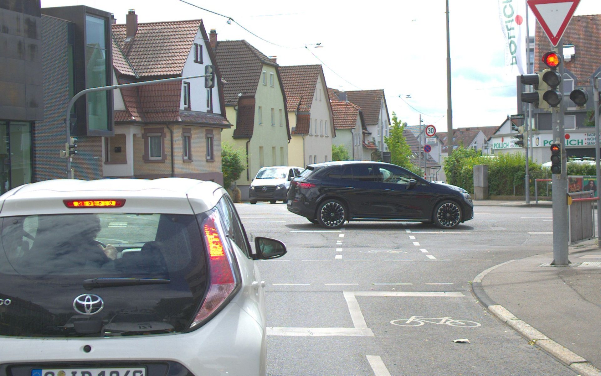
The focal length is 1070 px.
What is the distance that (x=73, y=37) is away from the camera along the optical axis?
166 feet

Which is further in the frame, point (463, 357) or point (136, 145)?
point (136, 145)

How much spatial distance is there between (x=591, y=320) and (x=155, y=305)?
6.67m

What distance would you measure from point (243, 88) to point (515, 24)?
2681cm

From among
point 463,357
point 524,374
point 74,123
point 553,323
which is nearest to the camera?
point 524,374

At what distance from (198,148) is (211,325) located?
197 feet

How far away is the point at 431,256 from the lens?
19565mm

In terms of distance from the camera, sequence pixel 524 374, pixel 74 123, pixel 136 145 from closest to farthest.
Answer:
pixel 524 374
pixel 74 123
pixel 136 145

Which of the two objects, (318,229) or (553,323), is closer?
(553,323)

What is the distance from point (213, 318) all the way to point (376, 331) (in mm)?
5583

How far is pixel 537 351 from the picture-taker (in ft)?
30.6

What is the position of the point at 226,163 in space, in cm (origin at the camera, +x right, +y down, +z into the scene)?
(-460, -132, 6866)

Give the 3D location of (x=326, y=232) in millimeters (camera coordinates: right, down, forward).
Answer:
(686, 1142, 25835)

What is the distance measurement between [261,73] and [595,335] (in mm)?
67890

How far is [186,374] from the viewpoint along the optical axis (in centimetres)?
477

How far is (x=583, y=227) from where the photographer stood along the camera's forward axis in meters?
19.5

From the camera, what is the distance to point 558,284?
44.4 ft

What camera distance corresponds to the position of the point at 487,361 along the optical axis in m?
8.74

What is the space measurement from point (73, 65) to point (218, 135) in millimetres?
17599

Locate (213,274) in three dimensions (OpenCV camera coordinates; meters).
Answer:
(-0.39, 0.41, 4.90)

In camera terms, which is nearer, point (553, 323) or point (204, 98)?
point (553, 323)

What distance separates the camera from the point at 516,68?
53964 mm

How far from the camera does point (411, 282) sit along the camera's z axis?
14792 millimetres
